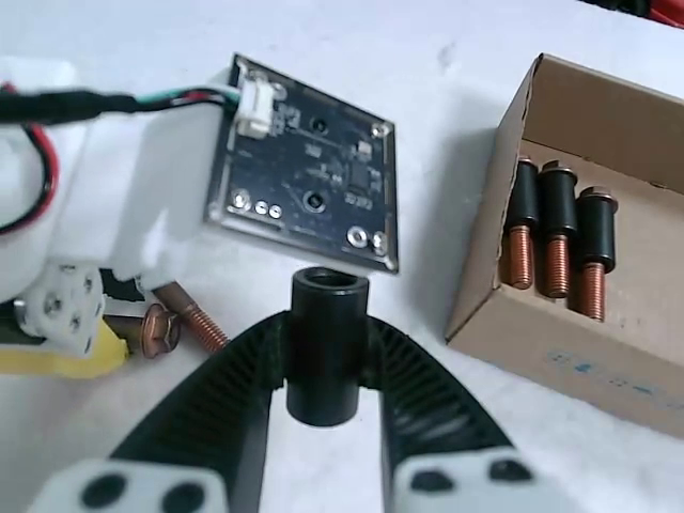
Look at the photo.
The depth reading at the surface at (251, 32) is 30.1 centimetres.
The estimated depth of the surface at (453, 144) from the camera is 26.9 centimetres.
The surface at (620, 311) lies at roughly 22.3 centimetres from the camera.
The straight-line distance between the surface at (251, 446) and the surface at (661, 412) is 16.9 centimetres.
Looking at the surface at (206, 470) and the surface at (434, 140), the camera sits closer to the surface at (206, 470).
